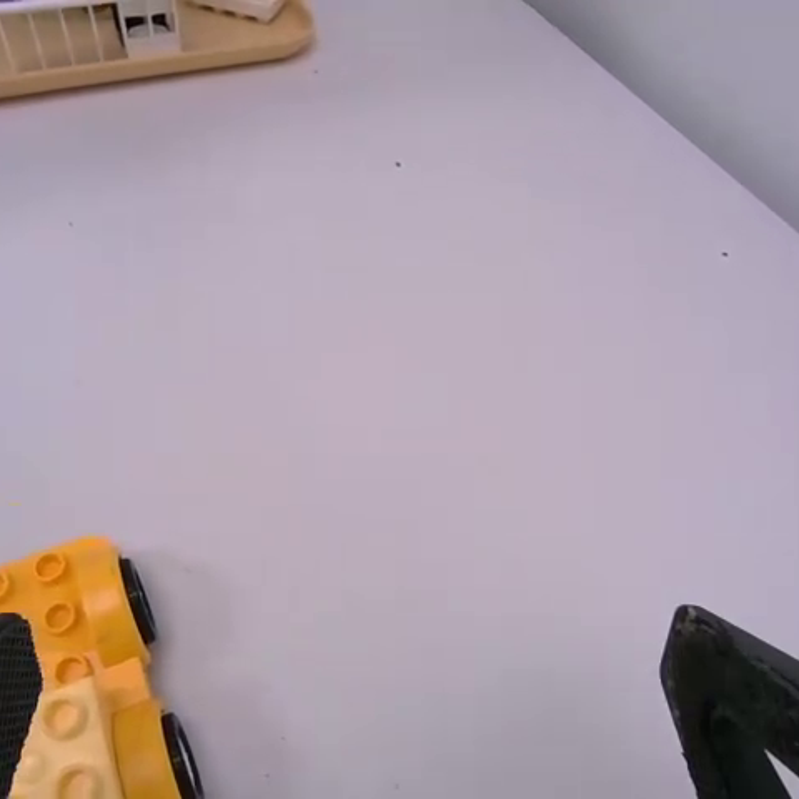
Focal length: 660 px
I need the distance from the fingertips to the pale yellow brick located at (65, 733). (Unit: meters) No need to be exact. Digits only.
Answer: 0.10
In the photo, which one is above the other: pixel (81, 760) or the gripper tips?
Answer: the gripper tips
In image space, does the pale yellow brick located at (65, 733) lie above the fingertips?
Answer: no
